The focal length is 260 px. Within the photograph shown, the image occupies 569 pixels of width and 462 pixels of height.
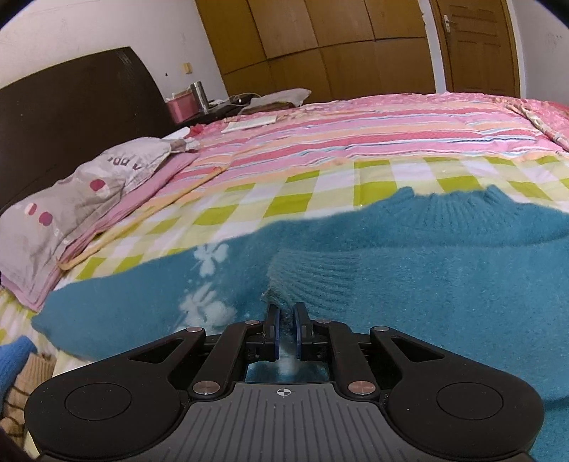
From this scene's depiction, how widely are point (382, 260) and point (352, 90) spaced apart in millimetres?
1990

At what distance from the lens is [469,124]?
1.466ft

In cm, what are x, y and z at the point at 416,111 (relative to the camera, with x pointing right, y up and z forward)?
(35.2, 35.7, 58.2)

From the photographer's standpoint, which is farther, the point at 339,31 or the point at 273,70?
the point at 273,70

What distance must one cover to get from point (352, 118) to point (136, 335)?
68.8cm

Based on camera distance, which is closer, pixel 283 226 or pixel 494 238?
pixel 494 238

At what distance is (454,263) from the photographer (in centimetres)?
17.2

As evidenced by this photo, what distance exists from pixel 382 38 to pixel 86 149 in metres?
1.96

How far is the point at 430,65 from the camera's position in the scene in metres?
1.43

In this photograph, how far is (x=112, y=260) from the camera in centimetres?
36.4

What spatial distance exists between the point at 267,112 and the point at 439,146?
84.8 cm

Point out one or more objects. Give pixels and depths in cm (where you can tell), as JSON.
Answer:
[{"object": "green-and-white checked sheet", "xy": [320, 199], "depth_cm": 32.8}, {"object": "door", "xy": [477, 46]}, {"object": "pink box", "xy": [181, 107], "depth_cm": 121.9}, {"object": "dark headboard", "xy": [71, 107]}, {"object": "grey pillow", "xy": [82, 199], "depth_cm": 45.5}, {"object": "metal flask", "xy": [198, 93], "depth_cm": 121.8}]

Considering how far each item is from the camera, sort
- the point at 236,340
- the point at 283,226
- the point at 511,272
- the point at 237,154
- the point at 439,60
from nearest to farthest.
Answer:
1. the point at 236,340
2. the point at 511,272
3. the point at 283,226
4. the point at 237,154
5. the point at 439,60

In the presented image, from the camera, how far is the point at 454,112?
531mm

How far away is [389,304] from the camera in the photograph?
6.51 inches

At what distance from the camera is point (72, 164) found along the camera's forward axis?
0.69m

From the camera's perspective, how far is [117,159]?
1.988 feet

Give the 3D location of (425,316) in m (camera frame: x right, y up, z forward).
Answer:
(0.091, -0.046, 0.151)
